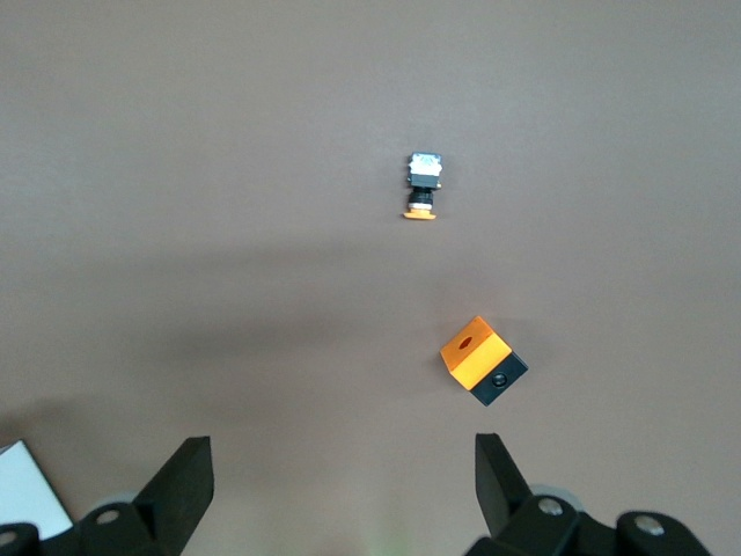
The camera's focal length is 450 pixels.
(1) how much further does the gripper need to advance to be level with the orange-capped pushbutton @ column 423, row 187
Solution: ~387 millimetres
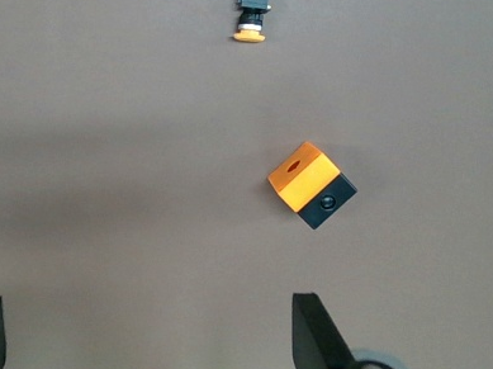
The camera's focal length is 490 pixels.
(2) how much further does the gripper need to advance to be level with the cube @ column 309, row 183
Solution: ~405 millimetres
